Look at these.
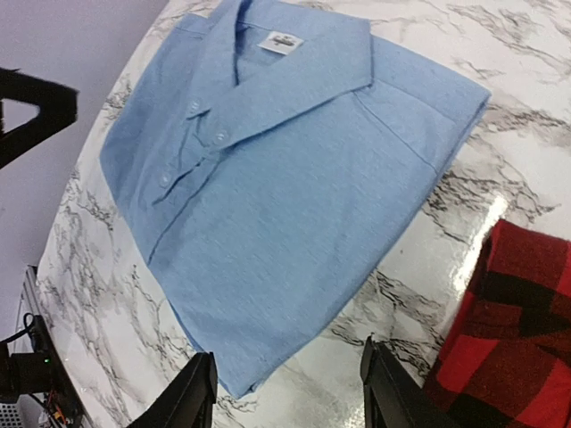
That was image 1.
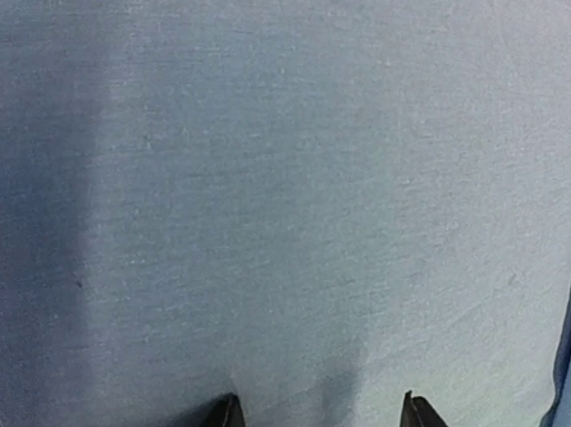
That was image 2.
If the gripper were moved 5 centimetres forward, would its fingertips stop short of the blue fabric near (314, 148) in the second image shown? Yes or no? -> No.
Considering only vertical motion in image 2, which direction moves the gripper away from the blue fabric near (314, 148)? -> Down.
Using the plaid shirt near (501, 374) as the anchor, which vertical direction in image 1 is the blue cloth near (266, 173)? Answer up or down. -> Up.
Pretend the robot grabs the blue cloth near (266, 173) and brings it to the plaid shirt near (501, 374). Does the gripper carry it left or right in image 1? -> Right.
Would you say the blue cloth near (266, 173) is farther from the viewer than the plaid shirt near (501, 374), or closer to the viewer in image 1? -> Farther.
